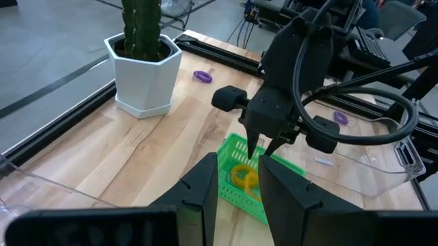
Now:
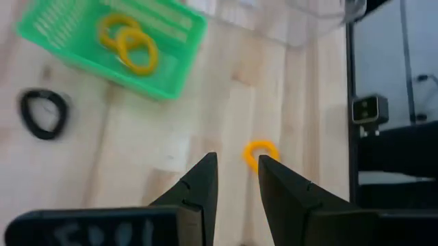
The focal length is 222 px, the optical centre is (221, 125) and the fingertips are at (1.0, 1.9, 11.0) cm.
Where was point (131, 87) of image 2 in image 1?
[250, 211]
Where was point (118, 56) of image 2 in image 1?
[244, 190]
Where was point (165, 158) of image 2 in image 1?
out of view
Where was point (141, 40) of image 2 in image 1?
[256, 181]
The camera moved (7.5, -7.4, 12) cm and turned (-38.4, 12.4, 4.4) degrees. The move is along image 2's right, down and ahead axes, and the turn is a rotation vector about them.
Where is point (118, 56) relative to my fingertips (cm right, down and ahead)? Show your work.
Same point in image 1: (244, 190)
Lens distortion: small
With the camera's turn undone = (244, 190) rotated by (38.4, -12.4, -4.4) degrees = (193, 34)
Shift in x = 193 − 118 = 75 px
Pixels from centre = 193 − 221 = -28 px
Depth = (focal length × move right − pixels from centre × move ahead) ÷ shift = (222 × 7.5 − (-28) × 12) ÷ 75 = (1665 − (-336)) ÷ 75 = 2001 ÷ 75 = 26.7 cm
Right of the camera = (x − centre x) × depth ÷ focal length = (118 − 221) × 26.7 ÷ 222 = -12.4 cm
Down from the camera = (y − centre y) × depth ÷ focal length = (56 − 125) × 26.7 ÷ 222 = -8.3 cm
Offset = (right, down, depth) − fingertips = (-12.4, -8.3, 26.7) − (1.0, 1.9, 11.0) = (-13.4, -10.2, 15.7) cm
If I closed now, would that point be between the fingertips? no
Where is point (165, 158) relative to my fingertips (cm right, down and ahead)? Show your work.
Same point in image 1: out of view, so can't triangulate
Depth by eye ≈ 26.9 cm
Right of the camera = (x − centre x) × depth ÷ focal length = (165 − 221) × 26.9 ÷ 222 = -6.8 cm
Down from the camera = (y − centre y) × depth ÷ focal length = (158 − 125) × 26.9 ÷ 222 = 4.0 cm
Offset = (right, down, depth) − fingertips = (-6.8, 4.0, 26.9) − (1.0, 1.9, 11.0) = (-7.8, 2.1, 15.9) cm
If I closed now, would that point be between the fingertips? no
